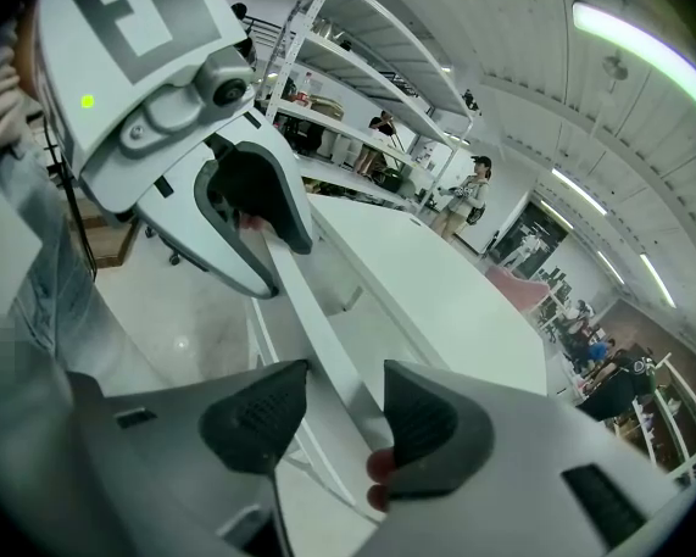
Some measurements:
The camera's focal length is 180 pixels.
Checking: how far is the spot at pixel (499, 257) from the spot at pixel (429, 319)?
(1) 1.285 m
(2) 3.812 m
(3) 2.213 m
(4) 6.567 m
4
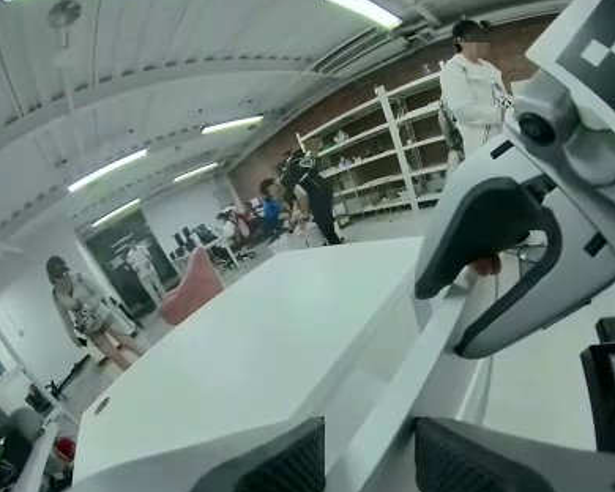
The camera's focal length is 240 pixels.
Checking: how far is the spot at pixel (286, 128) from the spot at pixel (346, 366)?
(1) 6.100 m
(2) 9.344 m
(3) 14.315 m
1
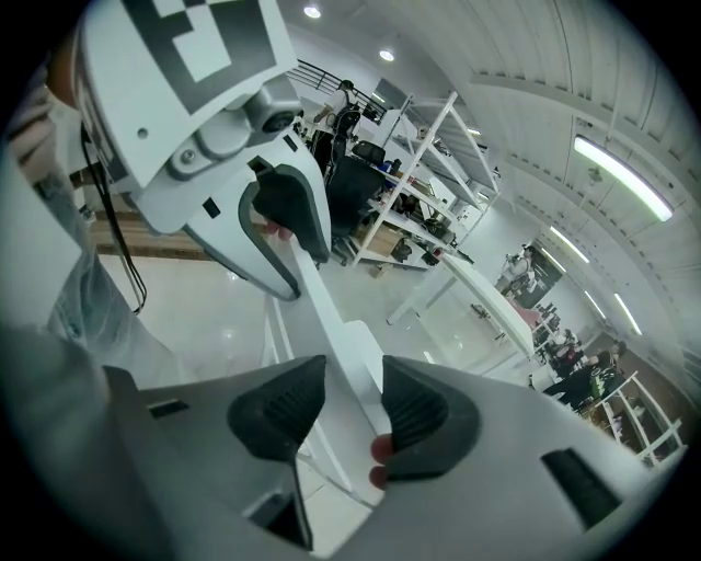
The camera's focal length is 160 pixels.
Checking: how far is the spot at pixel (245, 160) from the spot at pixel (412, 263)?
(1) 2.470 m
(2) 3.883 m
1
